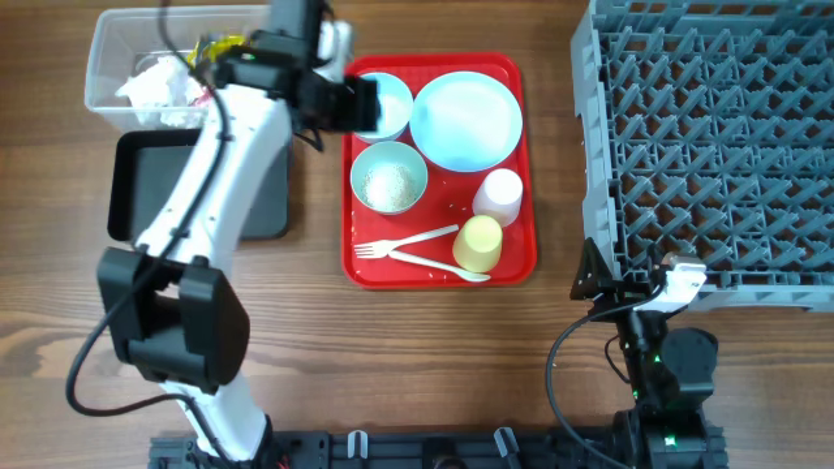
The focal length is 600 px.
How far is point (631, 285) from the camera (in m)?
0.71
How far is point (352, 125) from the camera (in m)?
0.72
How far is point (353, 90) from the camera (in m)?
0.71
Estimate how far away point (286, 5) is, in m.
0.60
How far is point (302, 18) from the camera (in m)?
0.60
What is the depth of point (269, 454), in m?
0.70
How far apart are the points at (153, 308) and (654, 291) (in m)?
0.60
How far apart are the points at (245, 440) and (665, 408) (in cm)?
45.6
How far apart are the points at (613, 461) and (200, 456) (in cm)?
48.7
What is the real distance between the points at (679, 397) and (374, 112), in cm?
46.5
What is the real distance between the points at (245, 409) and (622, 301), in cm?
44.1
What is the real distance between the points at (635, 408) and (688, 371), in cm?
8.8
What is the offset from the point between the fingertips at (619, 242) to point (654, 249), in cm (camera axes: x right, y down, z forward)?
4.8, 0.9, 0.4
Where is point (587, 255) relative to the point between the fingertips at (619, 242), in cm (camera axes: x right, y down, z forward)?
-4.9, 1.6, -2.0
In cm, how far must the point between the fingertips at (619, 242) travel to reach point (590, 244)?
5.5
